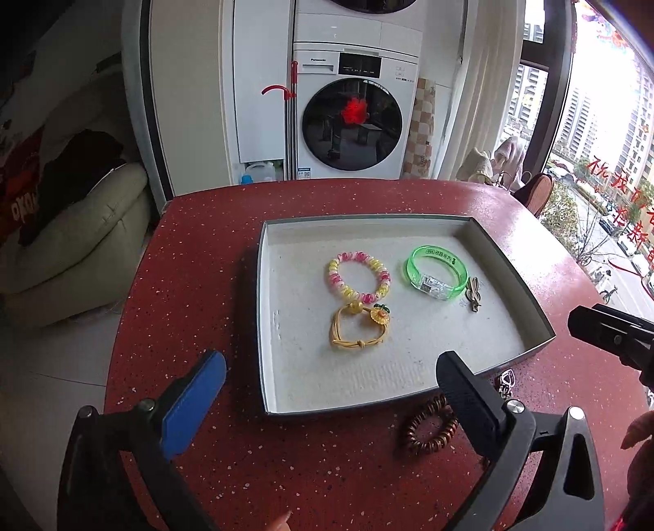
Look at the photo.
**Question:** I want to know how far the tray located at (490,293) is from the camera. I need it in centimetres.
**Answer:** 26.0 cm

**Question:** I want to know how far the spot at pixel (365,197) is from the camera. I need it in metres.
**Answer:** 0.395 m

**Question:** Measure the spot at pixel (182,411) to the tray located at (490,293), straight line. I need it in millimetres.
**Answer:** 312 mm

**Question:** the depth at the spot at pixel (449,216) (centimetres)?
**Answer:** 31.0 cm

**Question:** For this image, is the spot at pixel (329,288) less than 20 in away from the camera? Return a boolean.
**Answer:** true

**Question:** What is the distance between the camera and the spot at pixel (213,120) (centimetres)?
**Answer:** 66.7 cm

